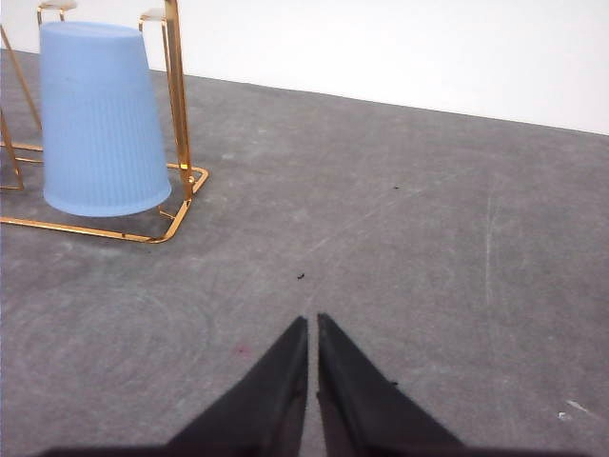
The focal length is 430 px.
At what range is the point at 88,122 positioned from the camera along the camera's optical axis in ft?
0.840

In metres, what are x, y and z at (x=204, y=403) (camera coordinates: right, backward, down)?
(-0.056, -0.224, 0.091)

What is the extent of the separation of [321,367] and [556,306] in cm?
27.7

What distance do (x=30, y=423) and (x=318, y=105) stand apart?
0.540 metres

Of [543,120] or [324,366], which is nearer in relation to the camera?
[324,366]

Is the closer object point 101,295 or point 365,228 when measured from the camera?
point 101,295

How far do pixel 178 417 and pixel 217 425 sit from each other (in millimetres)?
167

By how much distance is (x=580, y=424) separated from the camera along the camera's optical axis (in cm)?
23.6

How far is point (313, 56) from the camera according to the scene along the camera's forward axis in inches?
26.42

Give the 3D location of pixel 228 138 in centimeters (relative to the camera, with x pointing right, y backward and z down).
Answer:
(-10.0, -51.1, -10.6)

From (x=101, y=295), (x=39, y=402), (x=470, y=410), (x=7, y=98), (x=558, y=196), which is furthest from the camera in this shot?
(x=7, y=98)

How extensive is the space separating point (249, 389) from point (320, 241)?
274 mm

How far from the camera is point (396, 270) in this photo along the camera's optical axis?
0.332 metres

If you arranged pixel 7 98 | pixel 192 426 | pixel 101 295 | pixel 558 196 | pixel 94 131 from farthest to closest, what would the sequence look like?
pixel 7 98 → pixel 558 196 → pixel 101 295 → pixel 94 131 → pixel 192 426

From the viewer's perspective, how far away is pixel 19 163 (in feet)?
1.354

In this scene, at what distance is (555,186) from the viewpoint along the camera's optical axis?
487mm

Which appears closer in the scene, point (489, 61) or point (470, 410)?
point (470, 410)

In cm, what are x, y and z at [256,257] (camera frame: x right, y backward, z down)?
(-4.3, -32.9, 2.3)

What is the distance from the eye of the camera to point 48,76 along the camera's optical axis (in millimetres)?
248

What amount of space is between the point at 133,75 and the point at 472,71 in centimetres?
53.7

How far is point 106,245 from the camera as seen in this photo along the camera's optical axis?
0.325m

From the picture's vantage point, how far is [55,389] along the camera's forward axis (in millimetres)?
222

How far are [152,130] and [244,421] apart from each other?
25.1 centimetres
